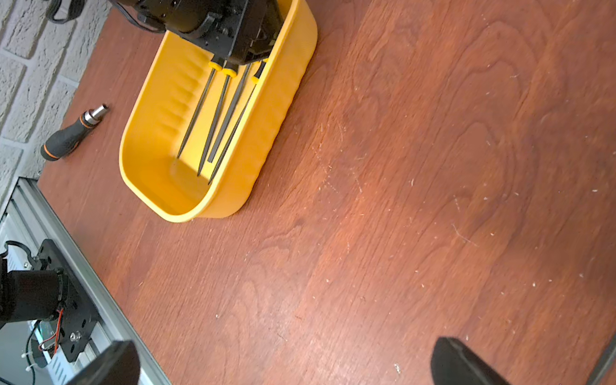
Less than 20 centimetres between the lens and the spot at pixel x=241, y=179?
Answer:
Nope.
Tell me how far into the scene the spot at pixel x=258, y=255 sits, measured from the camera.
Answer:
30.0 centimetres.
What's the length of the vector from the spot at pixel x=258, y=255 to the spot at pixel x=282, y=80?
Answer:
15.4 centimetres.
